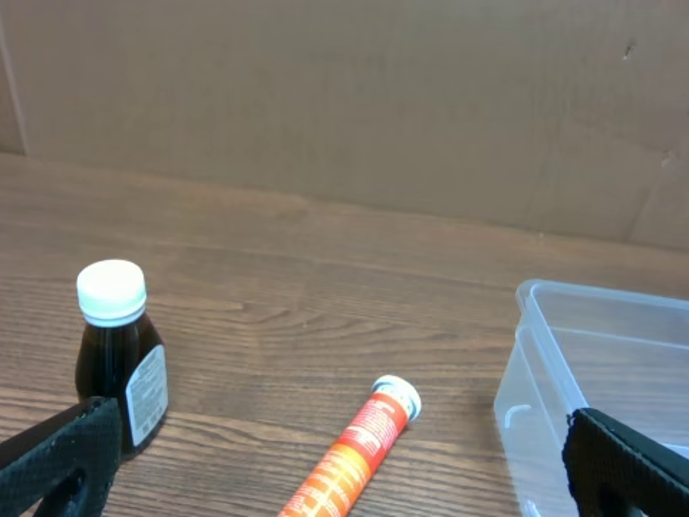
To point right at the orange tube, I need to shift 0.3 in right and 5.1 in down.
The along-axis distance from the fingertips to the orange tube works out to 4.3 in.
